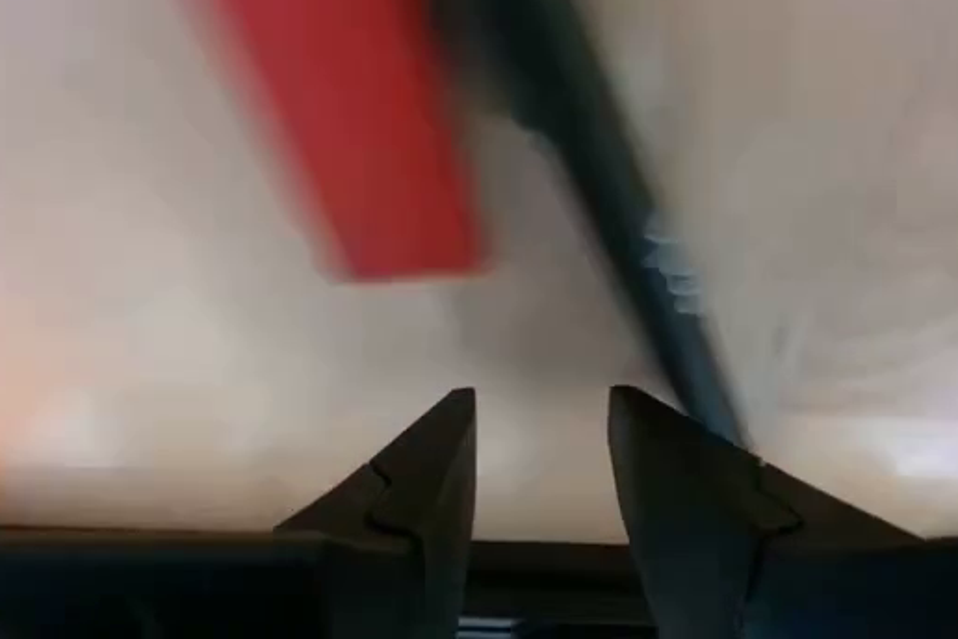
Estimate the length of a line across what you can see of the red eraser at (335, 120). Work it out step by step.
Real size ~ 2.0 cm
Endpoints: (277, 134), (443, 95)
Apparent size = sqrt((443 - 277)**2 + (134 - 95)**2) = 171 px
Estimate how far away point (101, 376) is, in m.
0.120
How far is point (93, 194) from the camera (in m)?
0.085
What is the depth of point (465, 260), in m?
0.082
